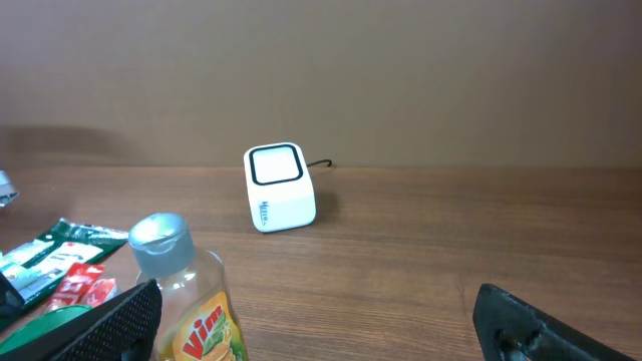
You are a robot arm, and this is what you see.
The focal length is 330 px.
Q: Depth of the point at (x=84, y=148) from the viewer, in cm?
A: Approximately 75 cm
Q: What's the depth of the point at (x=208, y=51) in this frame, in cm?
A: Approximately 59 cm
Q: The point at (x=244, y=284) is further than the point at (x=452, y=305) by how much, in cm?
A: Approximately 5 cm
